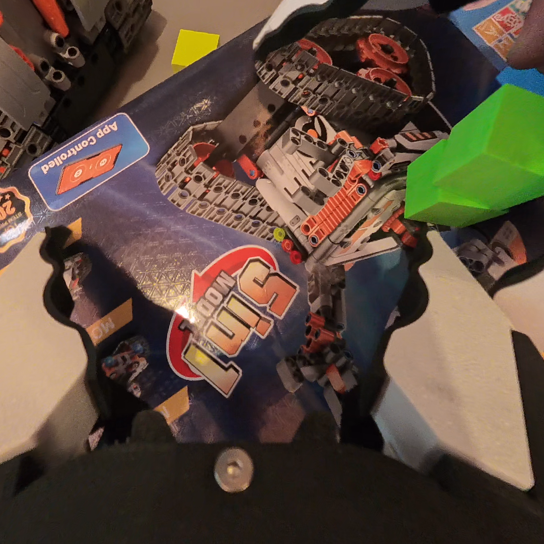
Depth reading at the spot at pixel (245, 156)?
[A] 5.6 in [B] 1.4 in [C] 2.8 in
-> A
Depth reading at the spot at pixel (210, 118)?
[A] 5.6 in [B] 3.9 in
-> A
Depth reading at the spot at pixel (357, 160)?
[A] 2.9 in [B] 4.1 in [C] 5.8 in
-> C
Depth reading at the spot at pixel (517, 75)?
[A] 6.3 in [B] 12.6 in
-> A
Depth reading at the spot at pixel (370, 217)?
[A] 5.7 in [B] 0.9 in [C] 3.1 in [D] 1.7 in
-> A
